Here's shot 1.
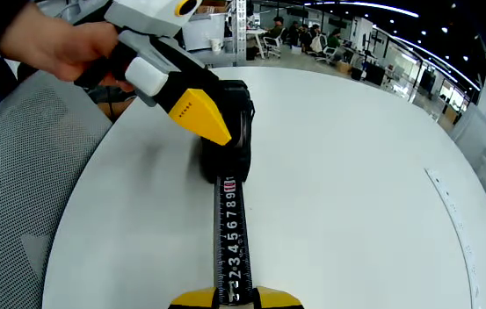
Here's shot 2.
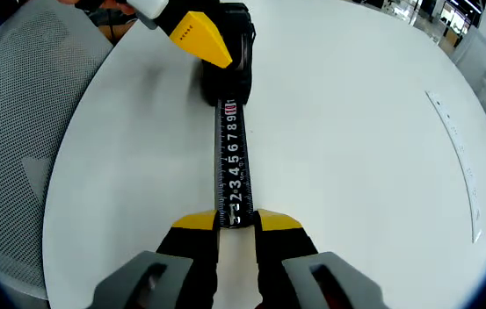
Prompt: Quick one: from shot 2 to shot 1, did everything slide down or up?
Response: down

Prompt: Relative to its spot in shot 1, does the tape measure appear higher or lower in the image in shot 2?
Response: higher

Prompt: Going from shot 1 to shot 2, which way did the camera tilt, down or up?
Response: down

